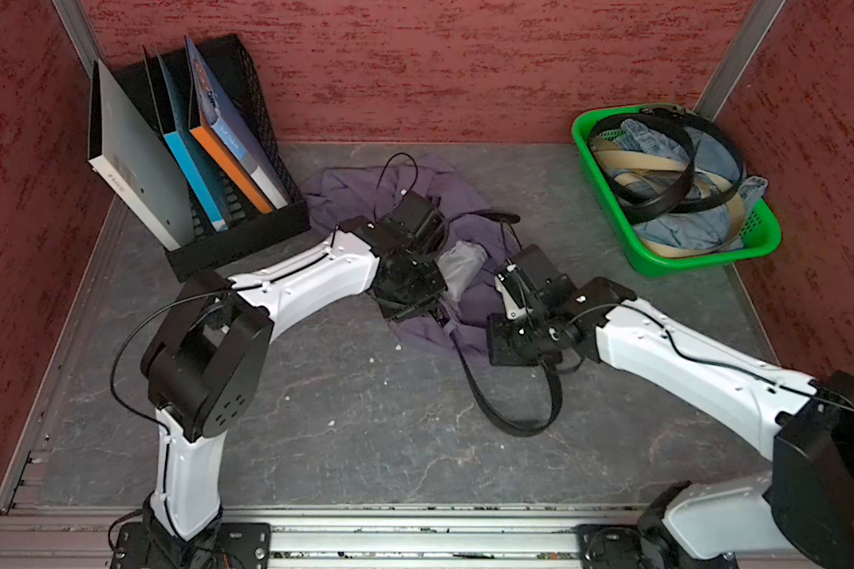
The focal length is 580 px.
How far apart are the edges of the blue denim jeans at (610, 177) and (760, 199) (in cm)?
24.8
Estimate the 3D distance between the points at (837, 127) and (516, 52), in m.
0.512
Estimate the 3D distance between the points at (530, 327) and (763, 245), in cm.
53.3
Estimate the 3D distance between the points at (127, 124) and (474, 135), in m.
0.689
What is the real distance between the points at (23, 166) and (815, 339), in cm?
126.3
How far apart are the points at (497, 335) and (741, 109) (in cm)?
70.9
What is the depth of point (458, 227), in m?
0.976
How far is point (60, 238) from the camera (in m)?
1.006
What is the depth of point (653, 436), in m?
0.860
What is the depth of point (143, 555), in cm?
74.9
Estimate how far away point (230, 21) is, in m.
1.041
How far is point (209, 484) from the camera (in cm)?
62.3
